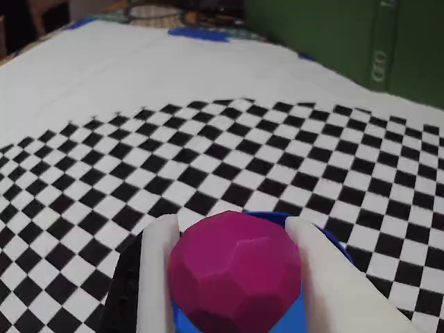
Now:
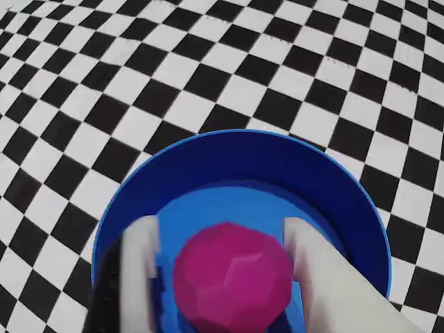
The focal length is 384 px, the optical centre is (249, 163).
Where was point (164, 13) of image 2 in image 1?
[204, 146]
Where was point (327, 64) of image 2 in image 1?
[322, 183]
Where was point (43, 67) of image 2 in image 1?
[110, 173]
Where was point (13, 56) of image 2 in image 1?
[81, 160]
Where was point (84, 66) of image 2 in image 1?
[145, 177]
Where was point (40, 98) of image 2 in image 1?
[109, 194]
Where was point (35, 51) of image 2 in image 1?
[101, 160]
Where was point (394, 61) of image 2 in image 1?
[372, 177]
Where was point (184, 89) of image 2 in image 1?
[221, 198]
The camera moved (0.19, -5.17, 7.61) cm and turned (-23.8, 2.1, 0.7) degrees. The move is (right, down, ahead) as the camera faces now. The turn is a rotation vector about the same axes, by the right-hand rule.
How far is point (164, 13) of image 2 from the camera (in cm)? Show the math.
Match in image 1: (204, 146)
Lens distortion: too large to triangulate
Depth by eye ~ 22.2 cm
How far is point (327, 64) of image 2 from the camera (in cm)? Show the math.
Match in image 1: (322, 183)
Lens distortion: too large to triangulate
Depth by eye ~ 20.7 cm
